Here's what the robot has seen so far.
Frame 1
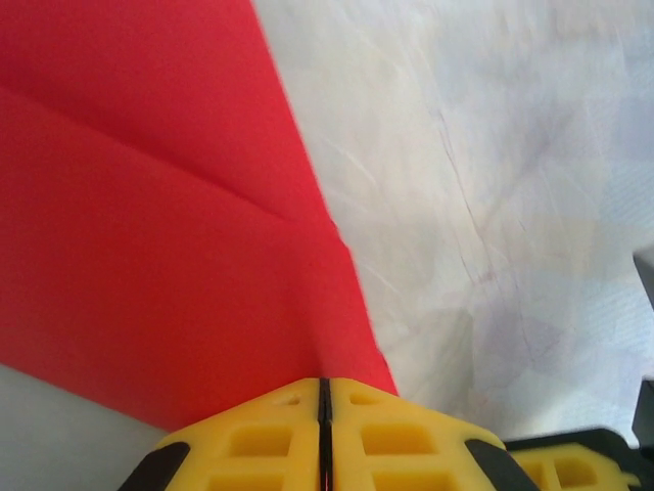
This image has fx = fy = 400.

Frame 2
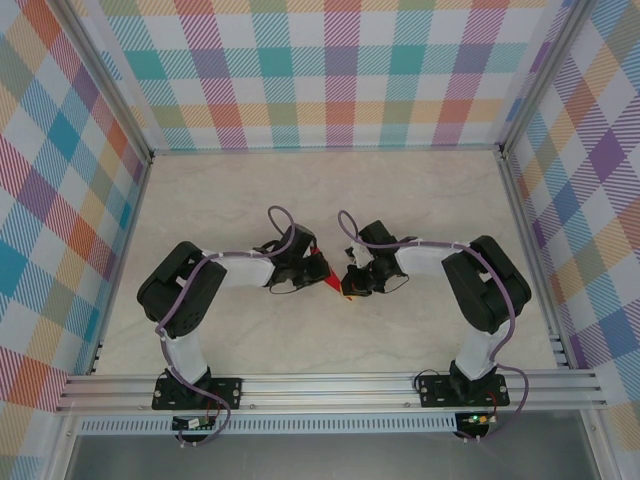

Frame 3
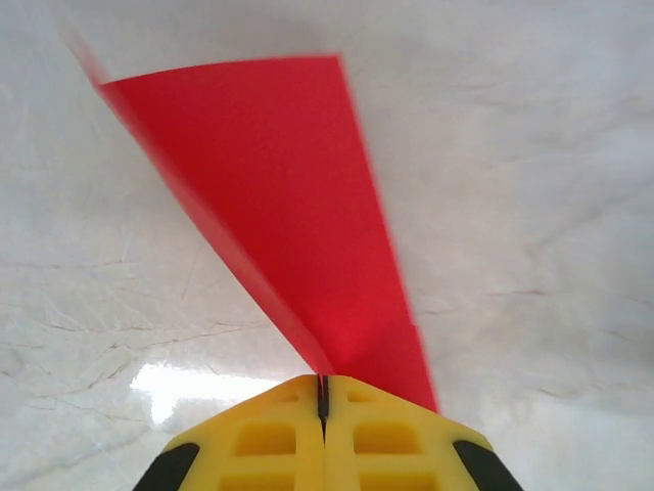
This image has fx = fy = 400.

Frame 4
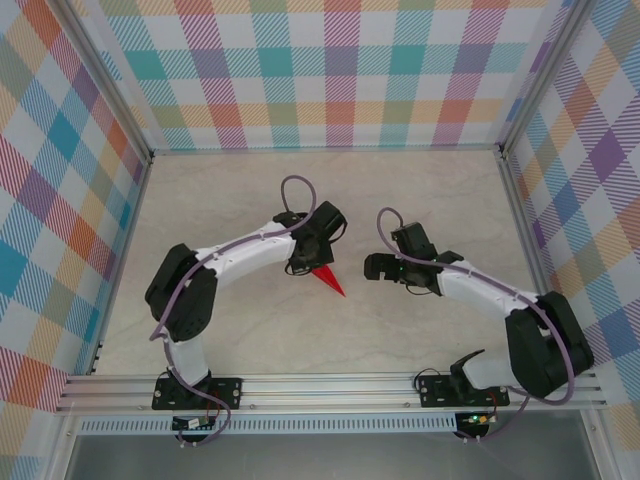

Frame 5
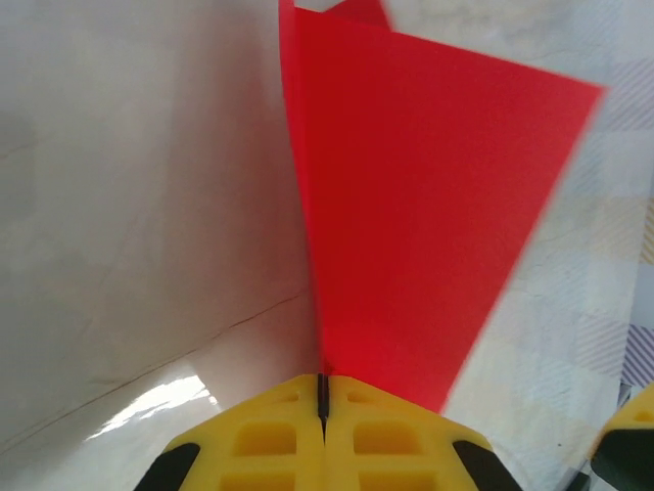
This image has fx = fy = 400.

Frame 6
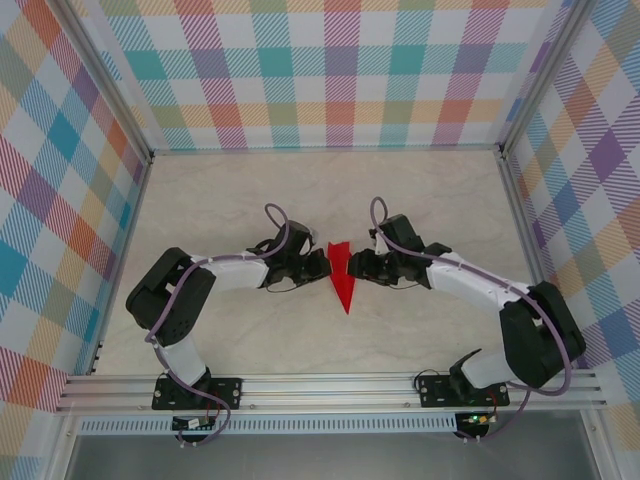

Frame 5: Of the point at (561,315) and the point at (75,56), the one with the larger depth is the point at (561,315).
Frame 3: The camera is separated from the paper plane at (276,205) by 150 mm.
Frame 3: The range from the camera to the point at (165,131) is 141 mm.
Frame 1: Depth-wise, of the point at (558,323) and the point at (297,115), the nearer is the point at (297,115).
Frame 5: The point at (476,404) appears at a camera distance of 225 mm.
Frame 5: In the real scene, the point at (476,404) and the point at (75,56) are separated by 236 mm, point to point.
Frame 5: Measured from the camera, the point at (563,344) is 319 mm away.
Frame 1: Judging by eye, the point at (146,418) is 71 mm from the camera.
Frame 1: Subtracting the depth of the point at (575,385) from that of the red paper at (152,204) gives -135 mm.
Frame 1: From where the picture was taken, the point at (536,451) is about 128 mm away.
